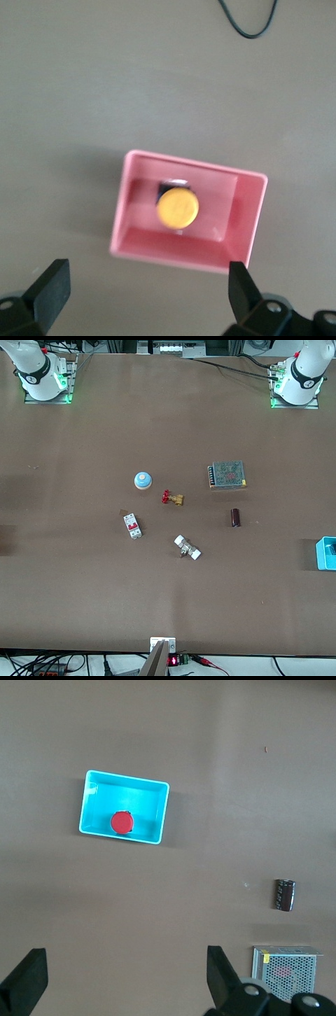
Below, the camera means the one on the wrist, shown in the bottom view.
- the red cap located at column 122, row 822 width, estimated: 3.8 cm
- camera depth of the red cap located at column 122, row 822: 45.7 cm
